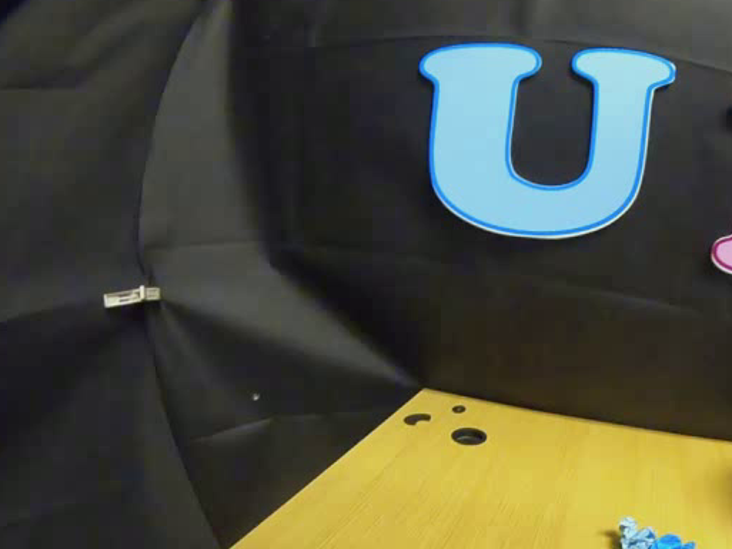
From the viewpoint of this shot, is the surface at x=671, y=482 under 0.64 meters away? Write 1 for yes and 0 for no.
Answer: 1
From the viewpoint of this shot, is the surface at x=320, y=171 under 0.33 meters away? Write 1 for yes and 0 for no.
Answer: 0
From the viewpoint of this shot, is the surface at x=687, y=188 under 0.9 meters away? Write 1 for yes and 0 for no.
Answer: 1
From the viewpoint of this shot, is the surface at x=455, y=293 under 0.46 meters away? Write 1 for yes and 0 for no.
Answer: 0
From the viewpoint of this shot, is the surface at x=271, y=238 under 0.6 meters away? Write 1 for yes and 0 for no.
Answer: 0
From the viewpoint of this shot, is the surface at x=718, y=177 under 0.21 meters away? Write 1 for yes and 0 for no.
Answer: 0
